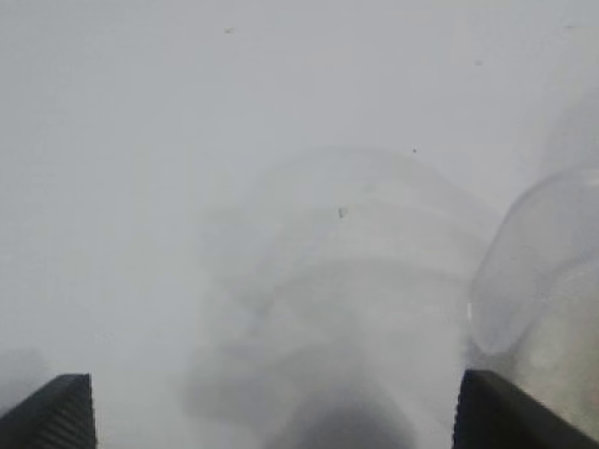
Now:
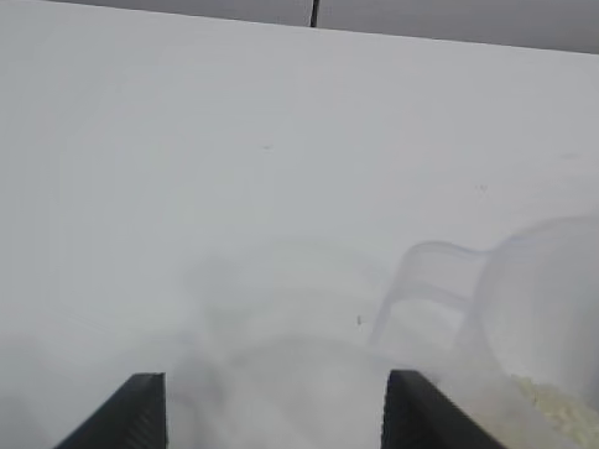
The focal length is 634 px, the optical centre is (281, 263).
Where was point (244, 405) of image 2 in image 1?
[207, 317]
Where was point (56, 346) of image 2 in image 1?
out of view
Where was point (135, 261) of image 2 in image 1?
[72, 161]
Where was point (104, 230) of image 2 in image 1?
[35, 128]
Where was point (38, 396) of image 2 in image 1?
out of view
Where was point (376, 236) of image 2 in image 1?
[359, 121]
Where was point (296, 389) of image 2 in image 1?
[269, 296]
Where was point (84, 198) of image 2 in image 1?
[11, 93]
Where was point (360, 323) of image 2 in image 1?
[343, 218]
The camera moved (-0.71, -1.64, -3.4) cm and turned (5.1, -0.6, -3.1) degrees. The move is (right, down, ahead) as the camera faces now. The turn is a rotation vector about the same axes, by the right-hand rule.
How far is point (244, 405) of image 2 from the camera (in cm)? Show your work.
Match in image 1: (207, 317)
Lens distortion: small
Without the rotation = (207, 317) rotated by (-5.1, 0.6, 3.1) degrees = (209, 370)
Parallax in x = 209 - 244 = -35 px
Pixels from centre = 209 - 281 = -72 px
Depth = (focal length * move right - pixels from centre * move ahead) / parallax = (634 * (-0.71) - (-72) * (-3.4)) / (-35) = (-450.14 - 244.8) / (-35) = -694.94 / (-35) = 19.9 cm
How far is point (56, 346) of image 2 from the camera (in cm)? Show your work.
Match in image 1: out of view, so can't triangulate
Estimated depth: about 20.5 cm
